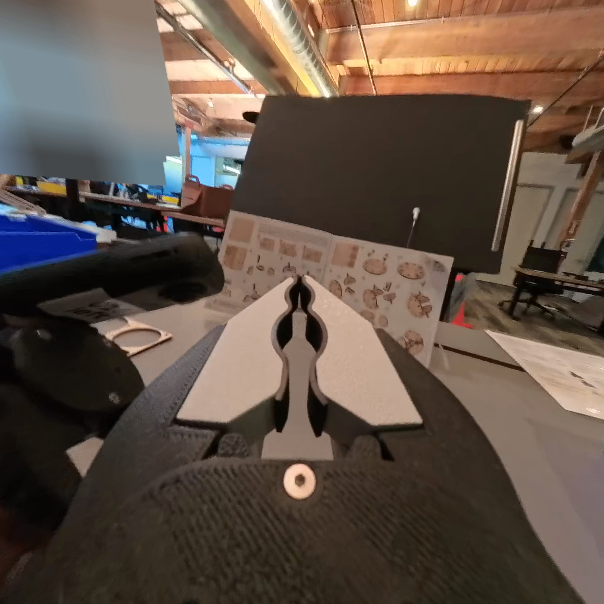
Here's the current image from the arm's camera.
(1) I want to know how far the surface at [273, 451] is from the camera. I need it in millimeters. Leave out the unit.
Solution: 211
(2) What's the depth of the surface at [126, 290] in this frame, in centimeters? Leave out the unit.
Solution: 13
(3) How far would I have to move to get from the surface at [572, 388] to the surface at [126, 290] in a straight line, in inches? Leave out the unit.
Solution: 22
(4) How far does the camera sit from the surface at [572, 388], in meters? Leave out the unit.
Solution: 0.39
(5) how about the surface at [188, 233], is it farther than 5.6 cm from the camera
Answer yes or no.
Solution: Yes
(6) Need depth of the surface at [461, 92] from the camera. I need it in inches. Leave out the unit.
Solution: 163
